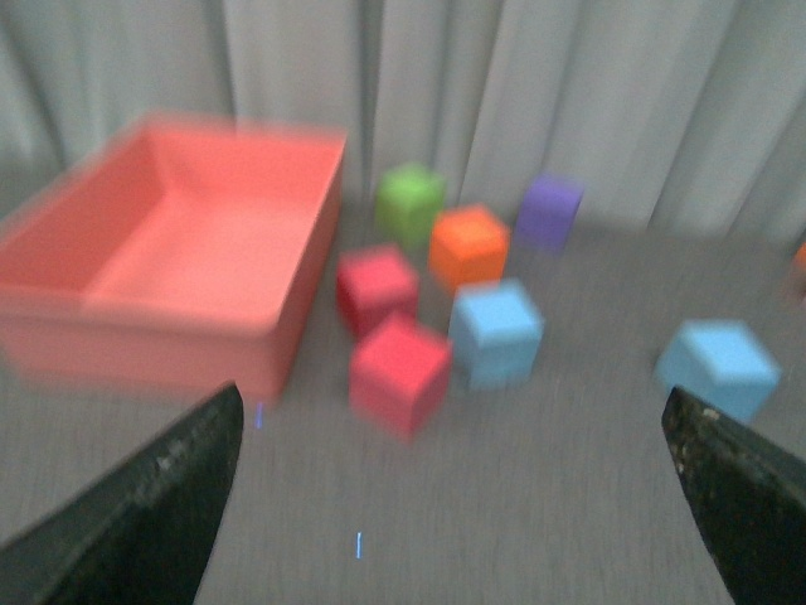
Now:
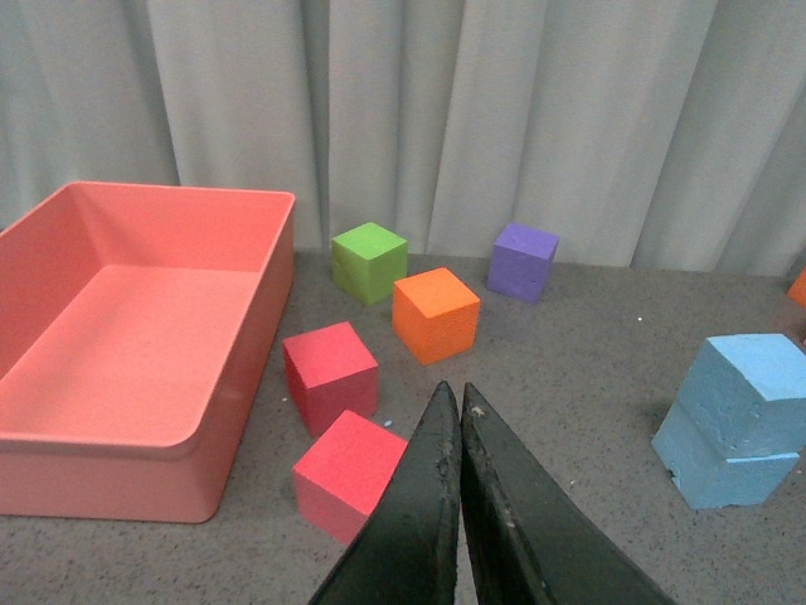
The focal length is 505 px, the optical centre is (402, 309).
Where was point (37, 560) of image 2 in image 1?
[141, 421]
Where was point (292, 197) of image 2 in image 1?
[344, 140]
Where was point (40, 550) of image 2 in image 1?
[143, 414]
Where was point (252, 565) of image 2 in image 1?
[313, 436]
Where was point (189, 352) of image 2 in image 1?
[250, 273]
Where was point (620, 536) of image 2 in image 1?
[620, 436]
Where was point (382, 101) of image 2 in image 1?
[429, 54]
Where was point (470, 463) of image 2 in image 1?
on the gripper
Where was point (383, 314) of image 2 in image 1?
[420, 251]
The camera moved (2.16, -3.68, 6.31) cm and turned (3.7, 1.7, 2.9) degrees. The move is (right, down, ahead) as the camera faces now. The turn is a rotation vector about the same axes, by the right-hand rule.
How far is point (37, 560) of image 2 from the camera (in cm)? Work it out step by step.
Match in image 1: (141, 421)
Lens distortion: small
Corrected for the turn = (141, 421) rotated by (-3.7, -1.7, -2.9) degrees = (124, 472)
Parallax in y = 472 - 560 = -88 px
Pixels from centre = 472 - 309 = 163 px
Depth = (focal length * move down - pixels from centre * move ahead) / parallax = (505 * (-3.68) - 163 * 6.31) / (-88) = (-1858.4 - 1028.53) / (-88) = -2886.93 / (-88) = 32.8 cm
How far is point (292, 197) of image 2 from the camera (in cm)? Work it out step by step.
Match in image 1: (344, 140)
Lens distortion: small
Corrected for the turn = (344, 140) rotated by (-3.7, -1.7, -2.9) degrees = (322, 178)
Parallax in x = 322 - 292 = 30 px
Pixels from centre = 322 - 402 = -80 px
Depth = (focal length * move right - pixels from centre * move ahead) / parallax = (505 * 2.16 - (-80) * 6.31) / 30 = (1090.8 - (-504.8)) / 30 = 1595.6 / 30 = 53.2 cm
